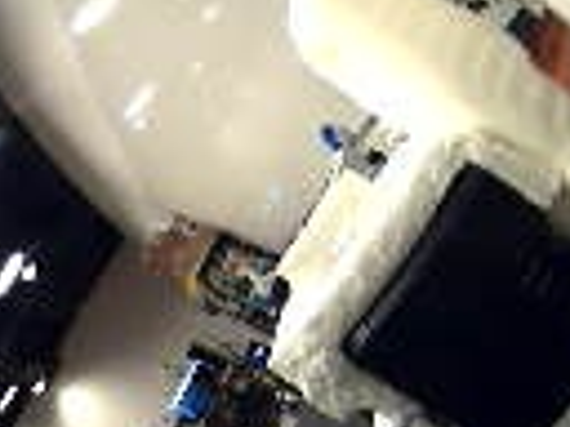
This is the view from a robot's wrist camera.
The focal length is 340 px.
The camera sees the spot at pixel 64,291 at a depth of 4.47 m.
The real-world distance between the spot at pixel 184,64 and the spot at pixel 198,42 is approximately 0.14 m.
In this photo, of the spot at pixel 131,384 and the spot at pixel 264,157, the more distant one is the spot at pixel 131,384.
